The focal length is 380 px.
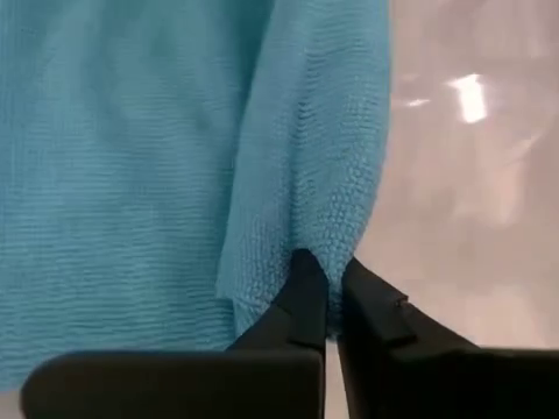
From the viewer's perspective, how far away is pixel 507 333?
0.155 metres

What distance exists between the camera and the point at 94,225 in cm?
10.5

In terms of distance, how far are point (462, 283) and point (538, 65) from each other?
0.430 ft

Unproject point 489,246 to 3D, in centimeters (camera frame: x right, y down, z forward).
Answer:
(9.2, 1.6, 16.2)

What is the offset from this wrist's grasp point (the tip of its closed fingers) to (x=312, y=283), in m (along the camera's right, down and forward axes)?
(-0.006, -0.003, -0.023)

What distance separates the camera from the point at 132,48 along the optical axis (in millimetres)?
127

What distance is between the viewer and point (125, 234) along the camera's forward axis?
10.5cm

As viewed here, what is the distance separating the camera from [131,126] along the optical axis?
0.119 metres

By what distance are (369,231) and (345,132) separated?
0.190 feet

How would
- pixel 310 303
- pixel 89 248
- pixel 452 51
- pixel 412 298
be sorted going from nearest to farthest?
pixel 310 303, pixel 89 248, pixel 412 298, pixel 452 51

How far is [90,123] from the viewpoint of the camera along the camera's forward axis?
0.117m

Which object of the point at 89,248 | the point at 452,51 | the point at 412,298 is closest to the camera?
the point at 89,248

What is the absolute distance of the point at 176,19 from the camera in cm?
13.2

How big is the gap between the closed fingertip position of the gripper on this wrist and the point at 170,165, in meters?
0.058

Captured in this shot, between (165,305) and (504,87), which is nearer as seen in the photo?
(165,305)

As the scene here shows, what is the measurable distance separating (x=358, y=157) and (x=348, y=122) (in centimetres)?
1.0

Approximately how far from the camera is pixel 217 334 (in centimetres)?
10.5

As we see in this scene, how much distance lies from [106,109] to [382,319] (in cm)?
10.3

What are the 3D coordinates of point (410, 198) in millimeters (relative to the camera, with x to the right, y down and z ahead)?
(55, -5, 155)

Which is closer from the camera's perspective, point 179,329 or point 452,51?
point 179,329

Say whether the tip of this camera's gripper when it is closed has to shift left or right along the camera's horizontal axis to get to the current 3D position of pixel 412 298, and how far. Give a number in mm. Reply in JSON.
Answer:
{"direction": "right", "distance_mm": 39}

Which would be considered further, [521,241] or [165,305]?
[521,241]

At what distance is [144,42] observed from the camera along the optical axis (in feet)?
0.418

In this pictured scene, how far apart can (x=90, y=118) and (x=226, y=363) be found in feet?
0.351

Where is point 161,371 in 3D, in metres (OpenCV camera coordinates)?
(-0.011, 0.015, 0.036)

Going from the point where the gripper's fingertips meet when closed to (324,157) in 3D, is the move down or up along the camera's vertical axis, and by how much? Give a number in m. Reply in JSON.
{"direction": "up", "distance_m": 0.034}

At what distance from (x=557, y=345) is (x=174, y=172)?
0.177m
